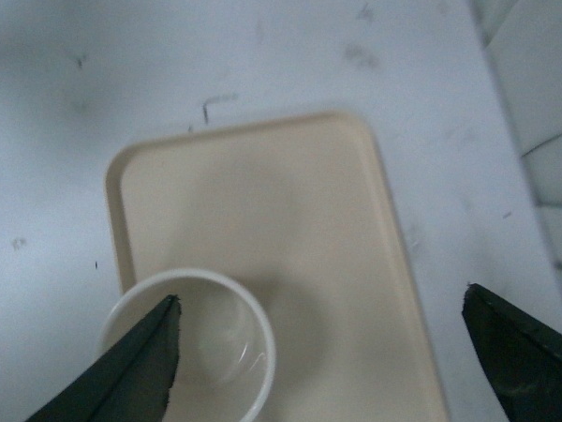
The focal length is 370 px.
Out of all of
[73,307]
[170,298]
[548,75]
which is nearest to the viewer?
[170,298]

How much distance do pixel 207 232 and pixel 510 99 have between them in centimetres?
30.1

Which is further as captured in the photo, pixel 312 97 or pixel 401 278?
pixel 312 97

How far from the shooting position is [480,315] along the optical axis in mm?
92

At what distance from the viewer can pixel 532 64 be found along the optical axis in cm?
30.7

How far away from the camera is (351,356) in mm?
290

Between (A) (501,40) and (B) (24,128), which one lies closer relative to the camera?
(B) (24,128)

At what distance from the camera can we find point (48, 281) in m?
0.273

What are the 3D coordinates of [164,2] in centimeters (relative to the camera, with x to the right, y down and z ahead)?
(-10.5, -18.7, 33.2)

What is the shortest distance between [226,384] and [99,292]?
0.116m

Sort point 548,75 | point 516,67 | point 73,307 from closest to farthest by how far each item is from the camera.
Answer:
point 73,307 < point 548,75 < point 516,67

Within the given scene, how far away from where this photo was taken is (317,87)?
0.335 m

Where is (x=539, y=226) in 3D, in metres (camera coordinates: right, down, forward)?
(0.235, 0.014, 0.340)

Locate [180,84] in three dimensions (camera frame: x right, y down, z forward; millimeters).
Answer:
(-86, -108, 318)

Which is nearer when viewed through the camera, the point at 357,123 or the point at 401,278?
the point at 401,278

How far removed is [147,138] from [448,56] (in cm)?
29.2

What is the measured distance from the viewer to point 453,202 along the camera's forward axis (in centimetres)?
33.3

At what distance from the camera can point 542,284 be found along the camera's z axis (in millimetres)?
330

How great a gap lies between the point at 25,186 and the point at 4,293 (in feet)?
0.268

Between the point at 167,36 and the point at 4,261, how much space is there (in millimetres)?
225

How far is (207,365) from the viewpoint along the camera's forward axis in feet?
0.878

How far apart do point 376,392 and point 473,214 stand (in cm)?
17.5

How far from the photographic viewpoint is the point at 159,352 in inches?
3.30
